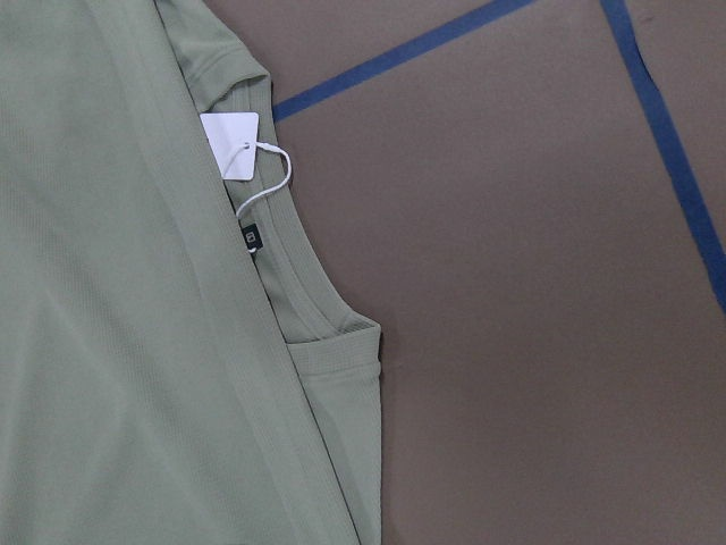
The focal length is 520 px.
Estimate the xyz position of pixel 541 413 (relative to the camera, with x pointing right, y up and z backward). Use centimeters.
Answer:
(8.8, -7.1, -26.0)

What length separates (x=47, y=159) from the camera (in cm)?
35.4

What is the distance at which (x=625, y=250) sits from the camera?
0.252m

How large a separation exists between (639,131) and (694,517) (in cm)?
18.1

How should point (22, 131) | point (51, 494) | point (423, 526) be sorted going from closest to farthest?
1. point (423, 526)
2. point (51, 494)
3. point (22, 131)

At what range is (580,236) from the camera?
258mm

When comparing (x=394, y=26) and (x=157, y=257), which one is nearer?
(x=394, y=26)

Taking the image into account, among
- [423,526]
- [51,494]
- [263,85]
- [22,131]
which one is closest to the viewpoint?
[423,526]

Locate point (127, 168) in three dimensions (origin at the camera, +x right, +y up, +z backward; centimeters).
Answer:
(-15.0, 6.5, -33.3)

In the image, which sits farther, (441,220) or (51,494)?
(51,494)

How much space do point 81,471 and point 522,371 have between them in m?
0.278

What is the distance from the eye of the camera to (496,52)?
27.4 centimetres

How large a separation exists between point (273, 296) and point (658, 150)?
0.697 feet

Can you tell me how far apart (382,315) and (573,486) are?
12.5cm

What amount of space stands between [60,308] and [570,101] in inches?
12.92

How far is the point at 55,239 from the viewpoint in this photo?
1.133ft

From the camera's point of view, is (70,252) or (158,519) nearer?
(158,519)

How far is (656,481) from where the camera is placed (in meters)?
0.244

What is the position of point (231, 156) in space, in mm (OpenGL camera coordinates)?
(-79, 68, -313)

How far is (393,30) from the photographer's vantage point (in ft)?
0.953

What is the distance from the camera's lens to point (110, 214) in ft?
1.099

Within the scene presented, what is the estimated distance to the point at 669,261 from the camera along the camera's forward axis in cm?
24.6

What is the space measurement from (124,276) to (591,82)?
289 millimetres
